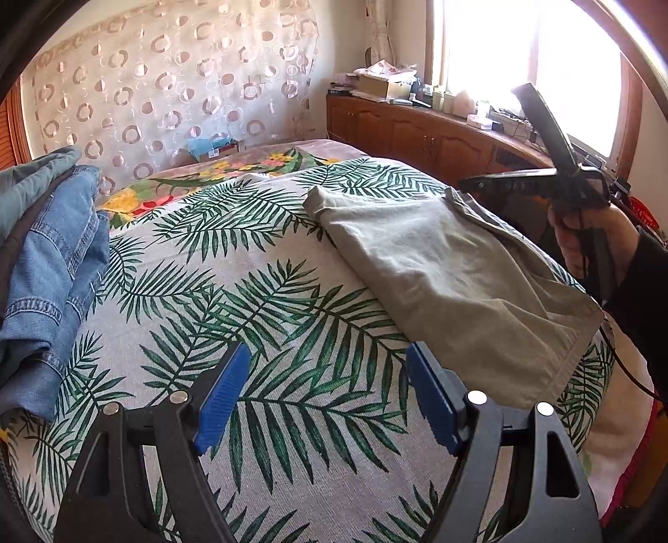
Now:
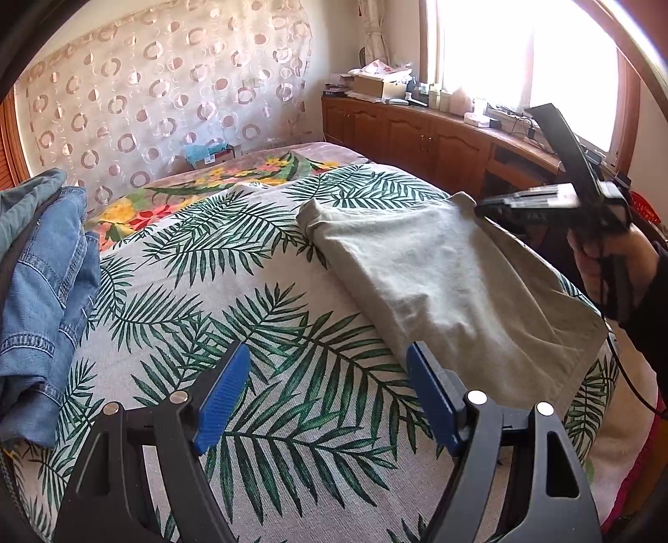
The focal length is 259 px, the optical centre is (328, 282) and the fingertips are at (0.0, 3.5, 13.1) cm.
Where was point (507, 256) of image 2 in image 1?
[504, 243]
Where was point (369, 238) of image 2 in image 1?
[371, 223]
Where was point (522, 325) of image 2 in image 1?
[519, 304]
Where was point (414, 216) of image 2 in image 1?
[415, 205]
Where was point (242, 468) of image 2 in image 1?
[253, 434]
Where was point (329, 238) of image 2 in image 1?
[332, 223]
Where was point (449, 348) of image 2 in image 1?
[450, 323]
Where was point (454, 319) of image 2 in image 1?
[453, 295]
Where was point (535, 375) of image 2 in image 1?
[534, 346]
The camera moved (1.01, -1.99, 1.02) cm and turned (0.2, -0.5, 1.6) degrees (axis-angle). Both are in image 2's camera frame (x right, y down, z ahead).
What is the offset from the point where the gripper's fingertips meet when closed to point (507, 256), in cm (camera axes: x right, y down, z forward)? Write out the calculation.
Same point in image 1: (504, 243)
Lens distortion: too large to triangulate
Depth ~ 20.1 cm
Right of the camera ~ 16.9 cm
Down from the camera ~ -2.4 cm
From the fingertips = (right, down, depth) - fingertips = (16.9, -2.4, 20.1) - (0.0, 3.5, 13.1) = (16.9, -5.9, 7.0) cm
Between the fingers? no
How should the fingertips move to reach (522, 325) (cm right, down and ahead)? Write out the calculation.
Same point in image 1: (519, 304)
Lens distortion: too large to triangulate
Depth ~ 15.1 cm
Right of the camera ~ 14.4 cm
Down from the camera ~ 3.2 cm
From the fingertips = (right, down, depth) - fingertips = (14.4, 3.2, 15.1) - (0.0, 3.5, 13.1) = (14.4, -0.3, 2.0) cm
Between the fingers? no
